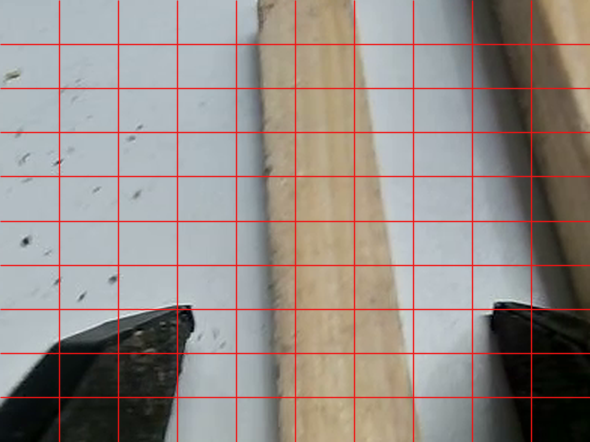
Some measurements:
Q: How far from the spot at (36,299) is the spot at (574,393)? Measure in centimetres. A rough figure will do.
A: about 12 cm
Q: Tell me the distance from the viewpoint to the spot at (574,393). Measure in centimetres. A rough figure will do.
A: about 6 cm
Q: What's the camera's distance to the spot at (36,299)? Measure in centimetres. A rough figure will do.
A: about 12 cm
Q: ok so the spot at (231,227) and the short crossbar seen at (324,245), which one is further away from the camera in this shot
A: the spot at (231,227)
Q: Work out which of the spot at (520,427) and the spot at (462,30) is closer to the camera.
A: the spot at (520,427)
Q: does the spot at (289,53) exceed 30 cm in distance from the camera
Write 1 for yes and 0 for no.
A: 0
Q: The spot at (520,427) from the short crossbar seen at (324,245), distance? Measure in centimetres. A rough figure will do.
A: about 5 cm
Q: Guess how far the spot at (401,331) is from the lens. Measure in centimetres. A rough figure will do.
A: about 8 cm
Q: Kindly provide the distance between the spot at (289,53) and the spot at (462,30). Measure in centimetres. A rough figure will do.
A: about 5 cm
